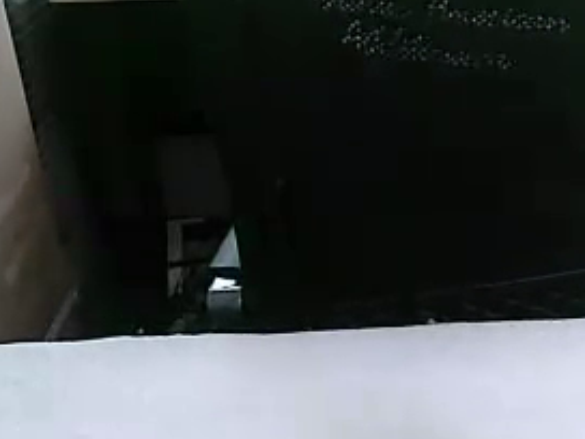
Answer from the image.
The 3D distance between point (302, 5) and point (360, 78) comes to 5.5cm.
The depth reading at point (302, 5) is 56.0cm.
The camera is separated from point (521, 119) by 59.8cm.
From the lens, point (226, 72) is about 58.7cm away.
